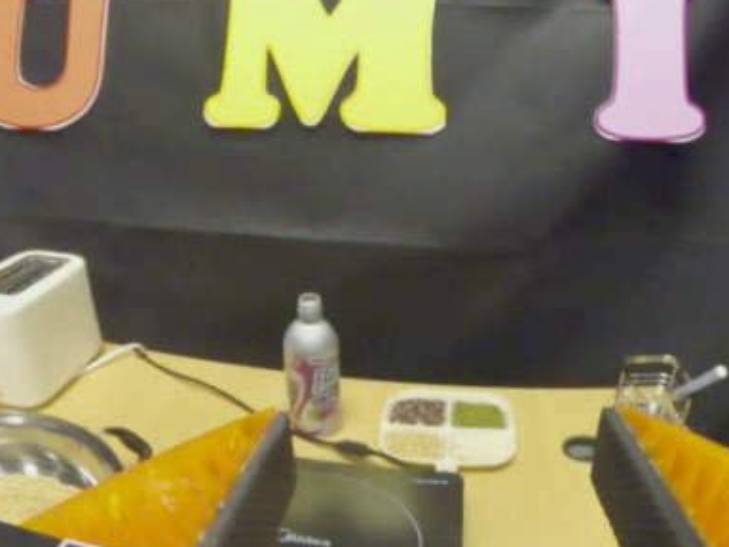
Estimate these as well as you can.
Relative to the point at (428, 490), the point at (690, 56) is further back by 0.142 metres.
